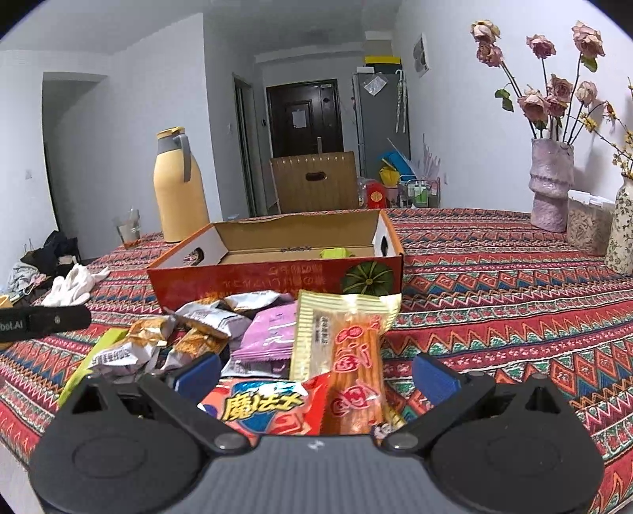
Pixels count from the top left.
[request] What's the depth of the yellow-and-orange stick packet at 348,356 in this frame?
[reply] Approx. 21.4 cm
[request] I'm wondering how far the point at 428,196 is from the pink packet at 269,336.
[reply] Approx. 208.0 cm
[request] Is the red bag at 273,407 farther from the camera than the pink packet at 269,336? (Y/N)
[reply] N
